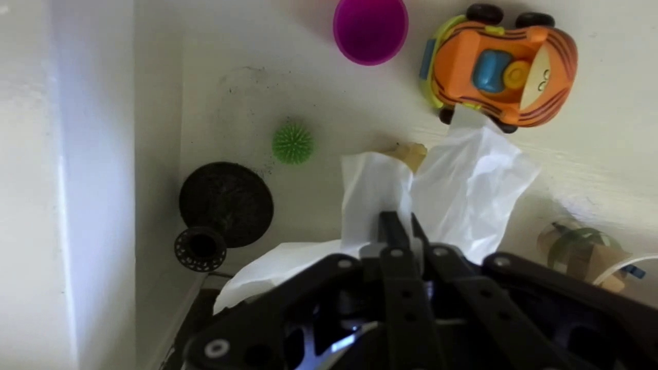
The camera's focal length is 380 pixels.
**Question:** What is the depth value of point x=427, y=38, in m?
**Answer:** Point x=427, y=38 sits 0.331 m from the camera.

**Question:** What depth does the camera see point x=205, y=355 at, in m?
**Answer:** From the look of it, point x=205, y=355 is 0.082 m from the camera.

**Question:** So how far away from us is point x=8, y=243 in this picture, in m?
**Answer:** The distance from the camera to point x=8, y=243 comes out to 0.164 m.

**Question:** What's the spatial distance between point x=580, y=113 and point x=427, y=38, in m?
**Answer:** As the crow flies, point x=580, y=113 to point x=427, y=38 is 0.159 m.

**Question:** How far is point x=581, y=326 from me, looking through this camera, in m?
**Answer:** Point x=581, y=326 appears at a camera distance of 0.101 m.

